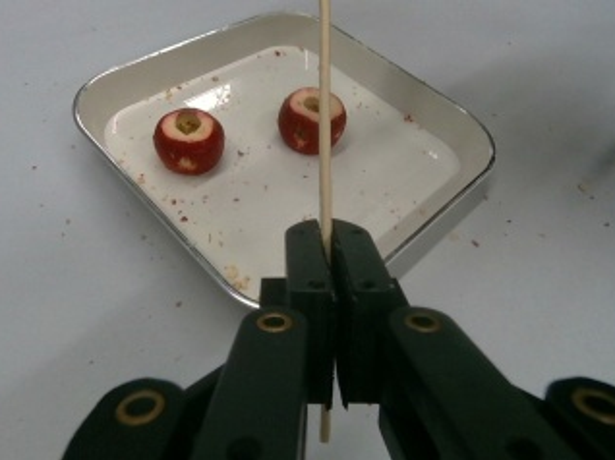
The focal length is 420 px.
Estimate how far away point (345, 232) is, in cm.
9.1
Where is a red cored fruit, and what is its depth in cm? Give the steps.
Position in the image: (188, 138)
Endpoints: (153, 142), (223, 142)
Span in pixels = 223 - 153 = 70 px
Real span ≈ 2.8 cm
Distance from the camera = focal length * real span / span in pixels = 420 * 2.8 / 70 = 16.8 cm
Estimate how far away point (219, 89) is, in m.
0.218
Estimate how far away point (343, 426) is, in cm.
12.9
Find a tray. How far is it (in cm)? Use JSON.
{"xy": [412, 153], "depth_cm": 20.6}
